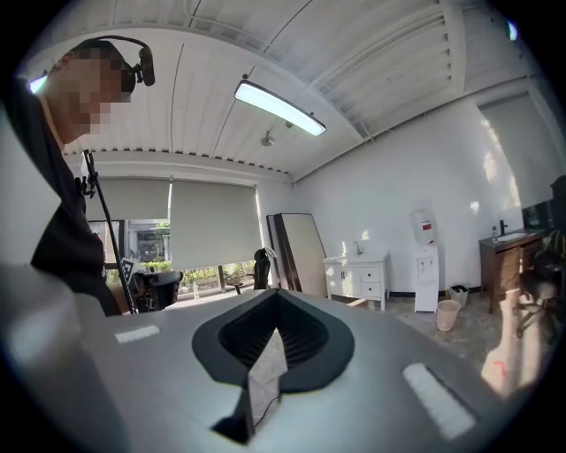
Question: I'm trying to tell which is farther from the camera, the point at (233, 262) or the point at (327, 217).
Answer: the point at (327, 217)

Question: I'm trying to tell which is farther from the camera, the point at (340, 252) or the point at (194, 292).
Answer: the point at (340, 252)

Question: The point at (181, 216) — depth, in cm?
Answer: 203 cm

